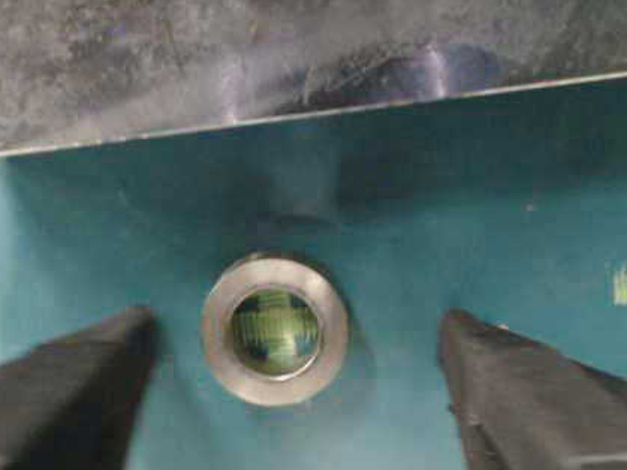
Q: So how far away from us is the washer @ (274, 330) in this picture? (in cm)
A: 16.7cm
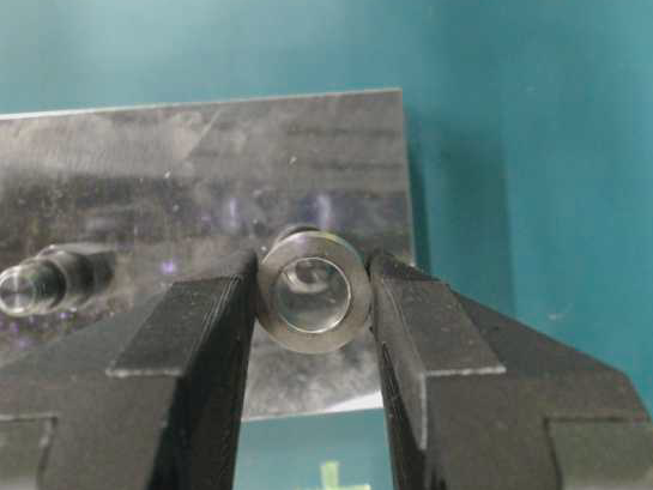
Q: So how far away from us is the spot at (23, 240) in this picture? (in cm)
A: 23.3cm
